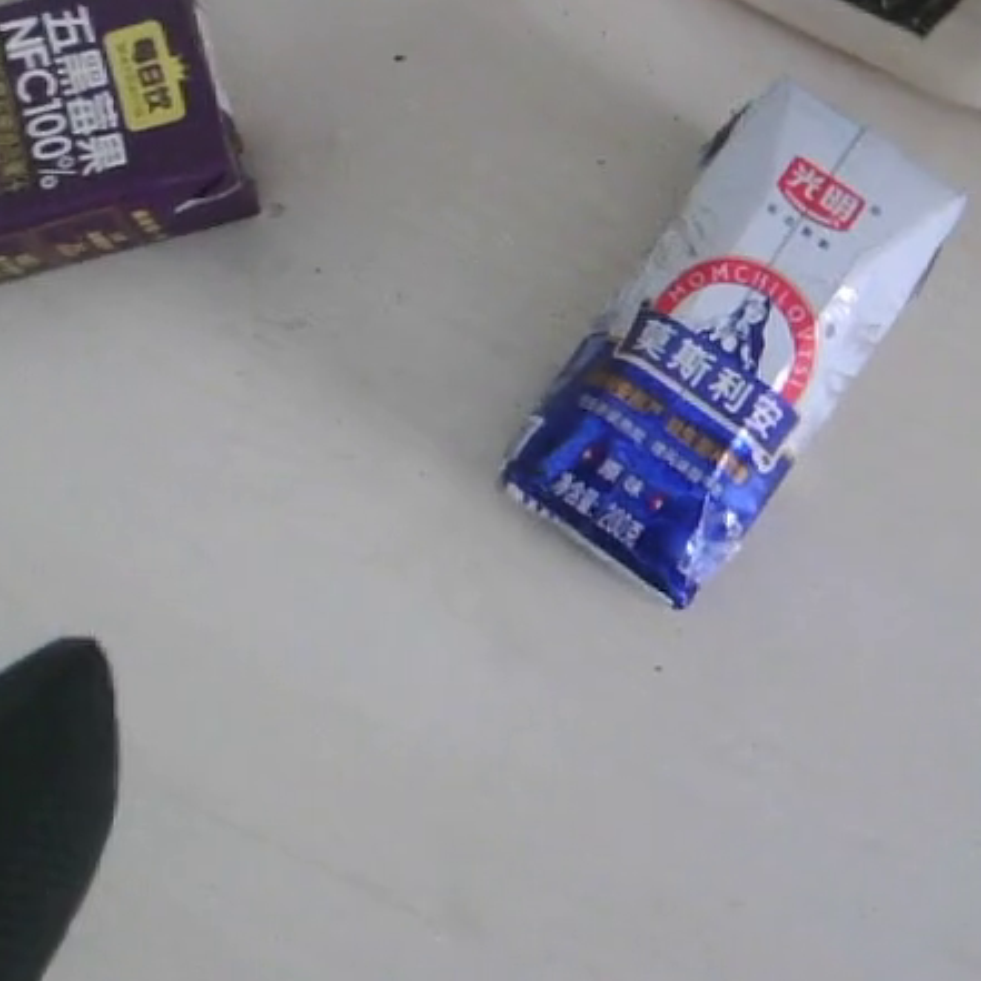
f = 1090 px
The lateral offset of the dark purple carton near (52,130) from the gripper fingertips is 10.7 centimeters left.
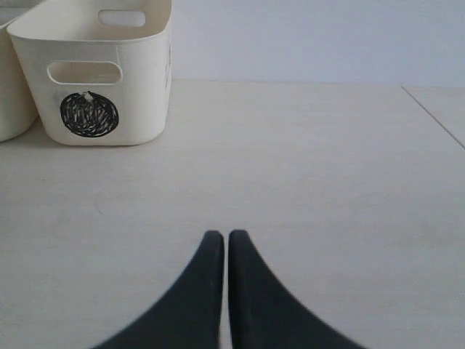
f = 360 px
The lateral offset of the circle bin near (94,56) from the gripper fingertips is 14.4 centimeters left.
